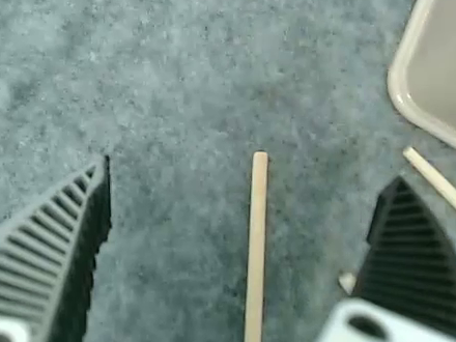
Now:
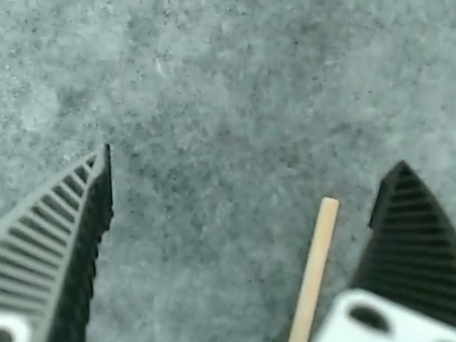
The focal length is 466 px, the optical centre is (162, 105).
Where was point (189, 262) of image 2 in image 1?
[143, 224]
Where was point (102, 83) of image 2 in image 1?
[47, 77]
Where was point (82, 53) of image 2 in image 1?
[26, 54]
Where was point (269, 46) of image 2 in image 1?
[186, 33]
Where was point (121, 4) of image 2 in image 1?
[57, 12]
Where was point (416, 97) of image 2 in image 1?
[316, 61]
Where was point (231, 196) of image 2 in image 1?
[172, 162]
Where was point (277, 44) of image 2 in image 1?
[191, 31]
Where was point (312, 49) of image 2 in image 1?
[222, 32]
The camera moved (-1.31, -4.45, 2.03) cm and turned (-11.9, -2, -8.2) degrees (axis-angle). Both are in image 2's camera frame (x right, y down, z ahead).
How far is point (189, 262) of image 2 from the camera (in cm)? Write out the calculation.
In image 1: (143, 224)
Lens distortion: small
Corrected for the turn = (143, 224) rotated by (11.9, 2, 8.2) degrees = (150, 122)
Parallax in y = 122 - 262 = -140 px
Pixels from centre = 122 - 105 = 17 px
Depth = (focal length * move down - pixels from centre * move ahead) / parallax = (466 * (-4.45) - 17 * 2.03) / (-140) = (-2073.7 - 34.51) / (-140) = -2108.21 / (-140) = 15.1 cm
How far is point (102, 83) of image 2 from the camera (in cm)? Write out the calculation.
In image 1: (47, 77)
Lens distortion: small
Corrected for the turn = (47, 77) rotated by (11.9, 2, 8.2) degrees = (72, -38)
Parallax in y = -38 - 83 = -121 px
Pixels from centre = -38 - 105 = -143 px
Depth = (focal length * move down - pixels from centre * move ahead) / parallax = (466 * (-4.45) - (-143) * 2.03) / (-121) = (-2073.7 - (-290.29)) / (-121) = -1783.41 / (-121) = 14.7 cm
